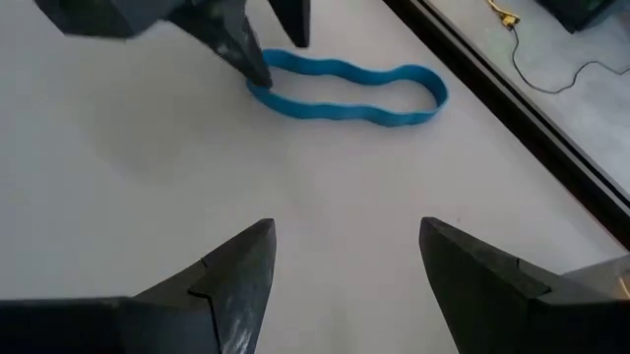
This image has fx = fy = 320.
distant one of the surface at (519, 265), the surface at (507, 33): the surface at (507, 33)
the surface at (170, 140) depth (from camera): 20 cm
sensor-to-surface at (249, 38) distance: 18 cm
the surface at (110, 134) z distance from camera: 19 cm
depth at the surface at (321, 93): 24 cm
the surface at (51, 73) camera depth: 20 cm
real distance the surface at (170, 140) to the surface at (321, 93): 11 cm
